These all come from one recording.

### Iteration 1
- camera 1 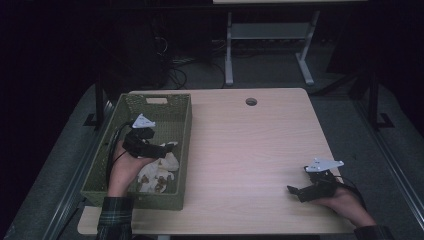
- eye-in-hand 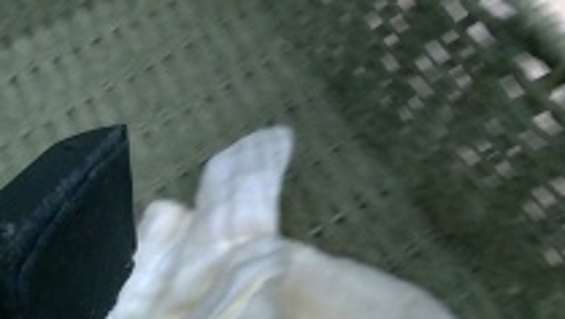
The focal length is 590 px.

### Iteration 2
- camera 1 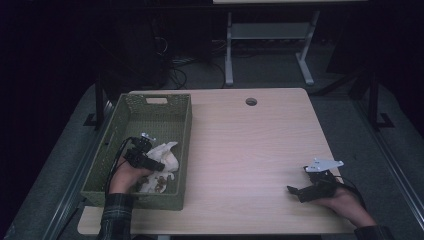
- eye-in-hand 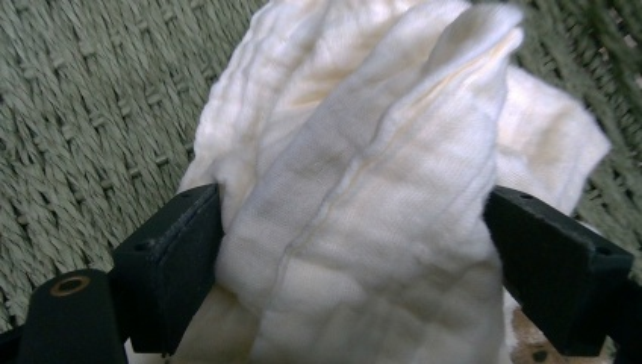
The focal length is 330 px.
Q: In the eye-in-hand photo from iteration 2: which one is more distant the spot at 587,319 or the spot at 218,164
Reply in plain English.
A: The spot at 218,164 is deeper.
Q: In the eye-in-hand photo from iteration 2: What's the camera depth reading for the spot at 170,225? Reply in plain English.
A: It's roughly 7.1 centimetres from the lens.
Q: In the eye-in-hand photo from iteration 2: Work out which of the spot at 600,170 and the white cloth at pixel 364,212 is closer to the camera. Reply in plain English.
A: Looks like the white cloth at pixel 364,212.
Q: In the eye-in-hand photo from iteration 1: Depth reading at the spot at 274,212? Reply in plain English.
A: Its depth is about 21.2 centimetres.
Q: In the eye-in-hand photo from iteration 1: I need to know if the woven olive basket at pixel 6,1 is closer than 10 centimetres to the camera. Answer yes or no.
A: no
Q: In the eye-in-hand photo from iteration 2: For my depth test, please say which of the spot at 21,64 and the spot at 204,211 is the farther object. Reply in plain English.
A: The spot at 21,64 sits farther back.
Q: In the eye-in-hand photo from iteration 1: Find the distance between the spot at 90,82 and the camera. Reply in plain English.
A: It's about 25.7 centimetres away.
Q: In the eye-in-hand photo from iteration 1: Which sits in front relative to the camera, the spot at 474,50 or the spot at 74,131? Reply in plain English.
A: Closer: the spot at 474,50
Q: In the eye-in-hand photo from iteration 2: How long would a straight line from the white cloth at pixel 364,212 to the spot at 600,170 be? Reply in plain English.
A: roughly 10.1 centimetres
